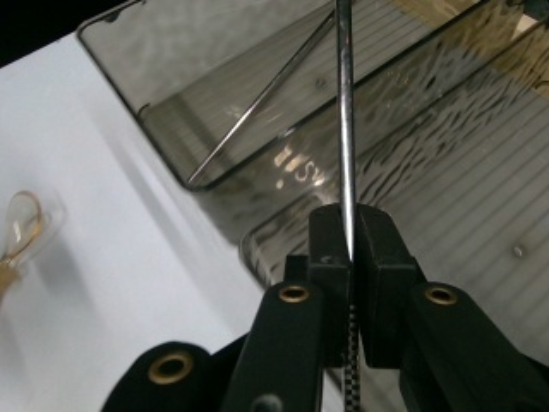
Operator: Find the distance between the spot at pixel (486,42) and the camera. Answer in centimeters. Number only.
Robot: 23.6
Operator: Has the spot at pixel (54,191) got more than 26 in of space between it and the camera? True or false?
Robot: False.
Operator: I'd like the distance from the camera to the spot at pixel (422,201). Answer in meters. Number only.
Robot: 0.230
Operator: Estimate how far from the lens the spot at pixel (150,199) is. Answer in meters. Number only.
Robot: 0.268
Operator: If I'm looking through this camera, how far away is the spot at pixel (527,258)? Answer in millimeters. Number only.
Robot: 202
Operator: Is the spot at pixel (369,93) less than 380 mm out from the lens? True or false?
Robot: True.
